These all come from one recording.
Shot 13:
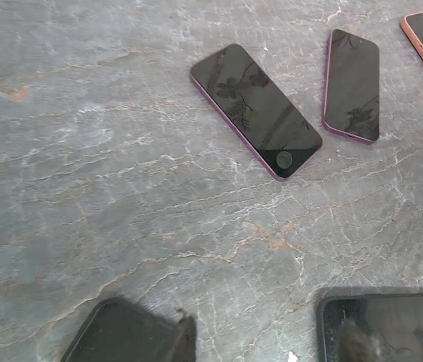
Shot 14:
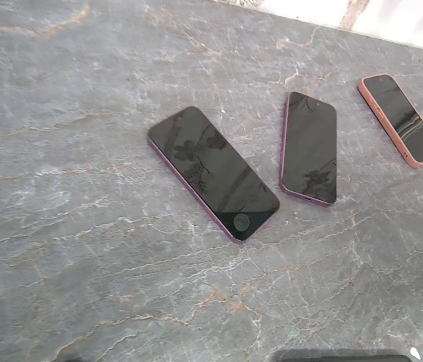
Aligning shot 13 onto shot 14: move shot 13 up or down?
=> down
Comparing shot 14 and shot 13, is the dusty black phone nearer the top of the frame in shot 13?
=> yes
